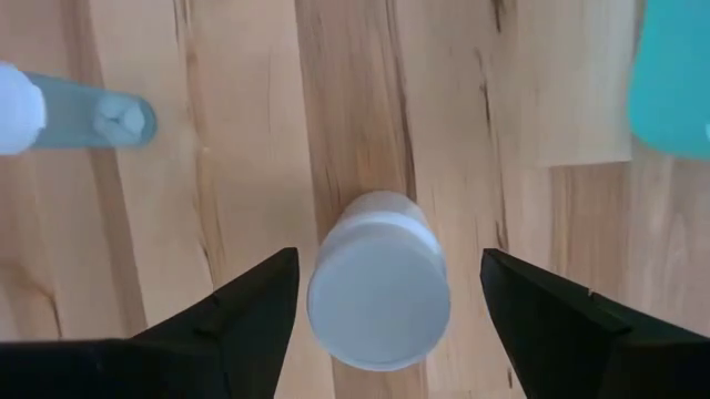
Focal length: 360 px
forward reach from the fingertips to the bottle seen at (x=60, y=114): 1.4 cm
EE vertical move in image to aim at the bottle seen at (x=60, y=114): up
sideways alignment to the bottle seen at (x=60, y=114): 10.2 cm left
